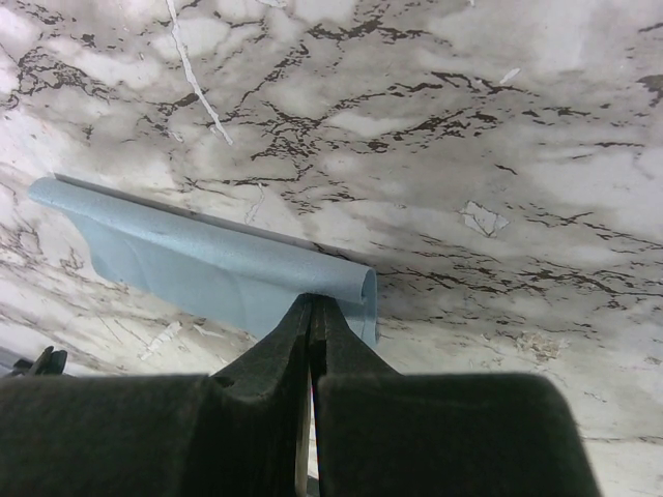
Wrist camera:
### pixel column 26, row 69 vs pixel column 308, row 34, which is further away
Pixel column 26, row 69.

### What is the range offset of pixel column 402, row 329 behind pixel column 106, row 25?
39 millimeters.

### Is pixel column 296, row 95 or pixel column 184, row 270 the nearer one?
Pixel column 296, row 95.

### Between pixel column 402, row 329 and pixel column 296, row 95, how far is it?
87 millimeters.

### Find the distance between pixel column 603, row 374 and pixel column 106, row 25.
173 millimeters.

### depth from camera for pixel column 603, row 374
122 millimeters.

